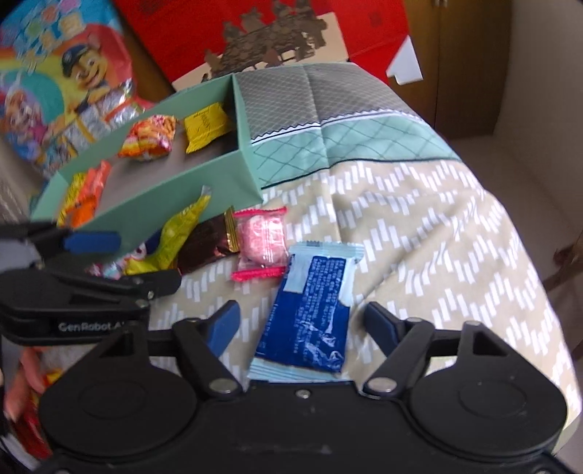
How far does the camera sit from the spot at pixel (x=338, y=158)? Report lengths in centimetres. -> 24.3
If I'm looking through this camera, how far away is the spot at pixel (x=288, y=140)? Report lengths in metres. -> 0.287
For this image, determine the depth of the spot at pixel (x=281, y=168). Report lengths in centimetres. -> 25.9
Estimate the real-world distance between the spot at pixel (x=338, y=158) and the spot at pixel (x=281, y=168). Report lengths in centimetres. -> 5.7
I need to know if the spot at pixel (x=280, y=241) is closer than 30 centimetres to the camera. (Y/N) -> Y
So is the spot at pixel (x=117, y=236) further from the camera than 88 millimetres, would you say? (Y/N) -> Y
